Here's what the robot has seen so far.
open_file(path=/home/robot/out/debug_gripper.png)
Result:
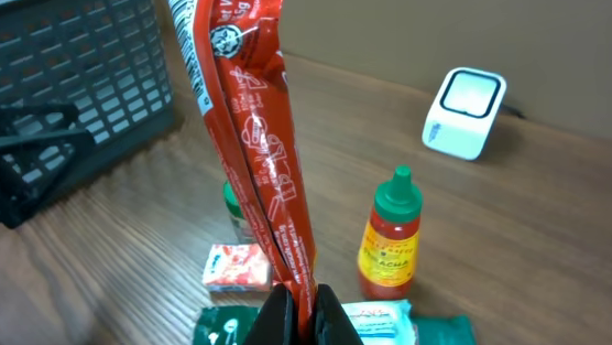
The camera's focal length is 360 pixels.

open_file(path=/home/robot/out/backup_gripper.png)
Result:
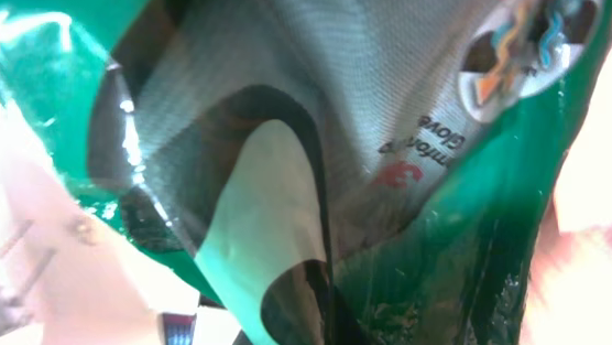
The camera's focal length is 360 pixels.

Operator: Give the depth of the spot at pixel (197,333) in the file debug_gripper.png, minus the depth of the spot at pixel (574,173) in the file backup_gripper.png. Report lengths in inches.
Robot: 7.0 inches
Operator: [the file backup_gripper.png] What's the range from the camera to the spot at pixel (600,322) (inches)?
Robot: 7.1 inches
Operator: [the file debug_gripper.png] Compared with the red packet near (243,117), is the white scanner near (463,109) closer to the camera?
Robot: No
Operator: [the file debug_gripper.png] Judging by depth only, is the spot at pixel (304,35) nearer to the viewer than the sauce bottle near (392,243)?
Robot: No
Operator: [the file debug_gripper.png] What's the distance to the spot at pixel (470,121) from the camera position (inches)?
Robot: 20.4 inches
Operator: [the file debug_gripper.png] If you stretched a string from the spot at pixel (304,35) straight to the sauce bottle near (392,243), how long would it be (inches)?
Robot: 23.3 inches
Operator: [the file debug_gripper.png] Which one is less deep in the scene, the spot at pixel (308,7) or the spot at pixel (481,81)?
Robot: The spot at pixel (481,81)
